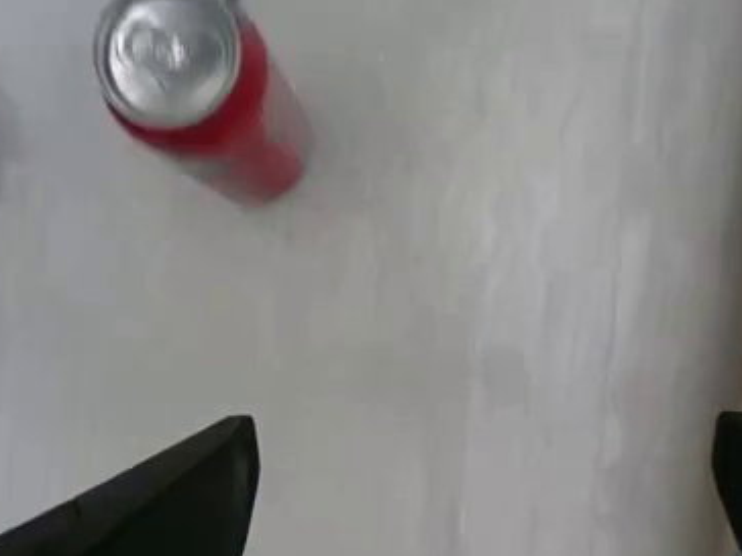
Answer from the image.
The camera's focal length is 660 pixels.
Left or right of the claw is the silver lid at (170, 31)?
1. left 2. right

1. left

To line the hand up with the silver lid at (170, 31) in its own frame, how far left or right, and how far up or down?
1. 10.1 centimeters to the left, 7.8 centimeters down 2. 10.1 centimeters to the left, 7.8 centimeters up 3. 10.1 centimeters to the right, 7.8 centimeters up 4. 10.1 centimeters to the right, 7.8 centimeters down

2. 10.1 centimeters to the left, 7.8 centimeters up

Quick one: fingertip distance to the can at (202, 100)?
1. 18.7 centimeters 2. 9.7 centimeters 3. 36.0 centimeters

1. 18.7 centimeters

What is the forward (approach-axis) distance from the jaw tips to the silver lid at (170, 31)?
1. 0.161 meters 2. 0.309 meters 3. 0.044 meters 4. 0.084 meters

1. 0.161 meters

